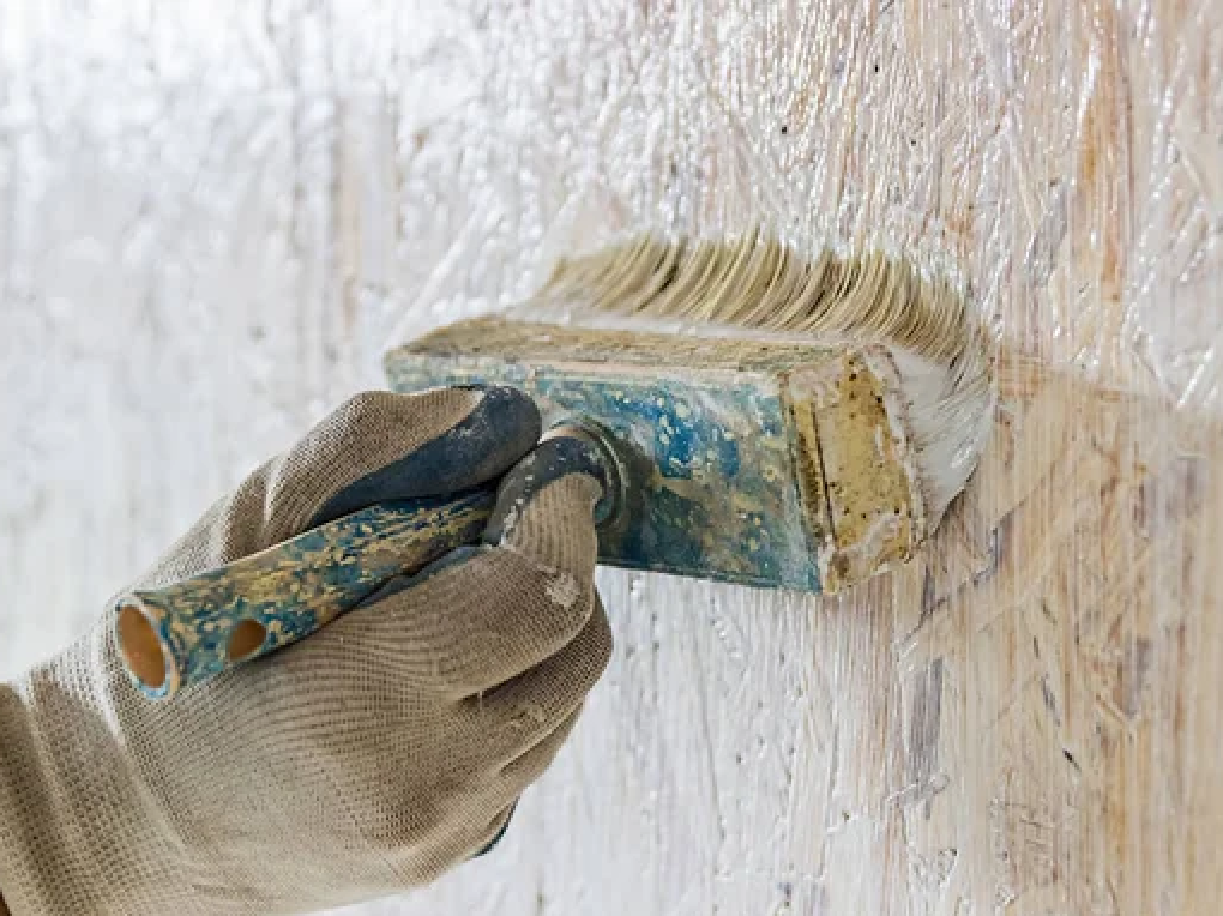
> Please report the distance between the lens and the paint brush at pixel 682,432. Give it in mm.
471 millimetres
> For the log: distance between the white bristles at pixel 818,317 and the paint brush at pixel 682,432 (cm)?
5.2 centimetres
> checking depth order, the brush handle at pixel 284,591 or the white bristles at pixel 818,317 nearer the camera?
the brush handle
